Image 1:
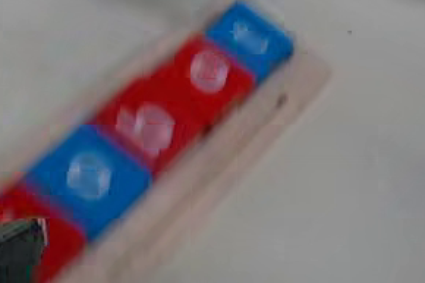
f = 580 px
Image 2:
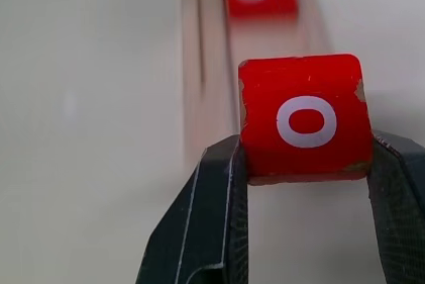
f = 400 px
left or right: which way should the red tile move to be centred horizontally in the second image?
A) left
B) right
A
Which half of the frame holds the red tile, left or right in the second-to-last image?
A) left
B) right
A
